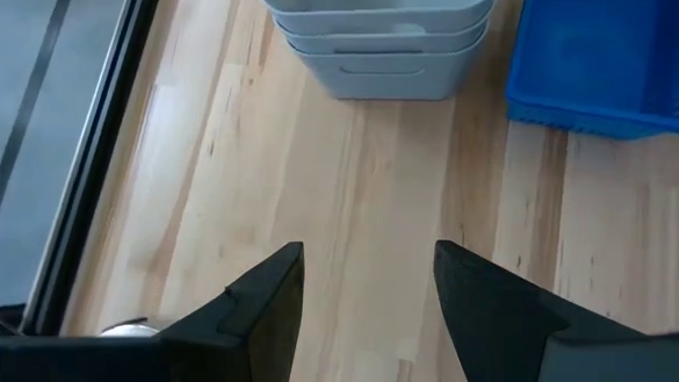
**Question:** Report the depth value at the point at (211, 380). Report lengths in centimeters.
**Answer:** 4.4 centimeters from the camera.

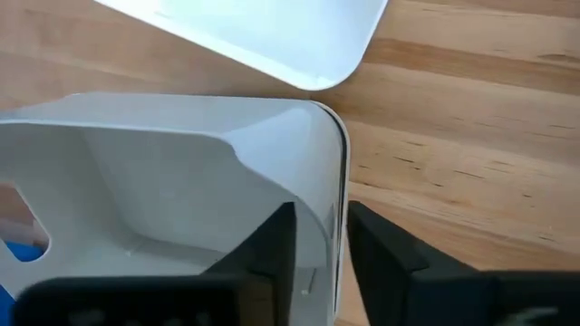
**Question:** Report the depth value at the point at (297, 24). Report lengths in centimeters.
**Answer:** 22.3 centimeters from the camera.

